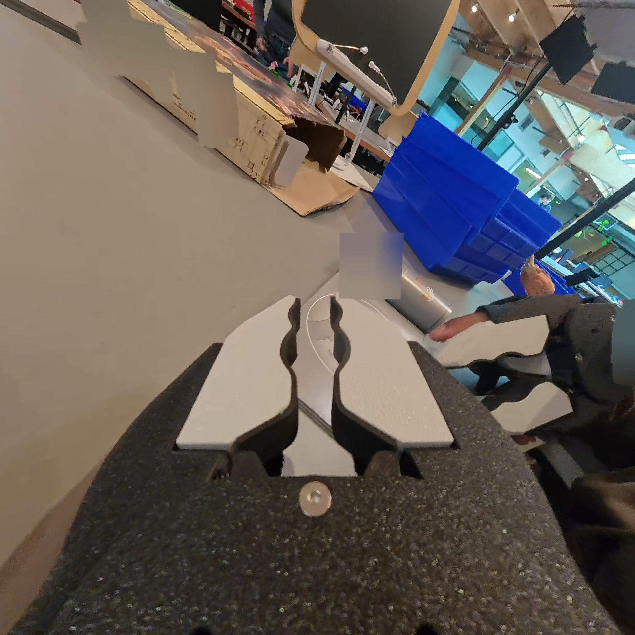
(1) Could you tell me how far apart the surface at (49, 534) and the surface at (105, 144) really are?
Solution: 29.8 cm
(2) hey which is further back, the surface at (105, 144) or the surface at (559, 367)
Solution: The surface at (105, 144)
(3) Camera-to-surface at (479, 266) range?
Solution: 50.7 cm
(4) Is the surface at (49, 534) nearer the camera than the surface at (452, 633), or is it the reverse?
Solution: The surface at (452, 633)
